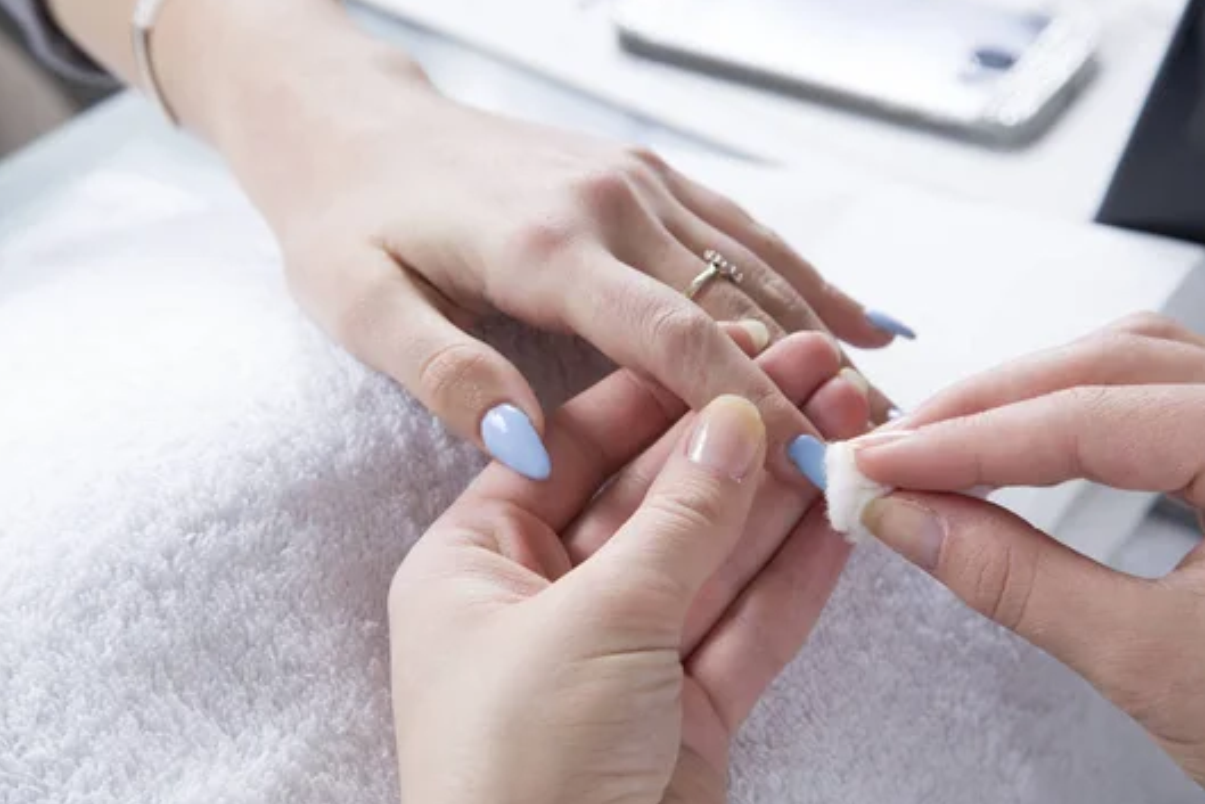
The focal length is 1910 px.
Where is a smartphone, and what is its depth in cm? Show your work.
Location: (862, 42)
Opposite edges: (620, 1), (1080, 83)
Size in the image = √((1080 - 620)² + (83 - 1)²) = 467 px
True size ≈ 13.0 cm
Distance = focal length · true size / size in the image = 1910 · 13.0 / 467 = 53.2 cm
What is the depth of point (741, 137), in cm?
52.1
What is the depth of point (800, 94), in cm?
52.6
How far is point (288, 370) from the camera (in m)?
0.41
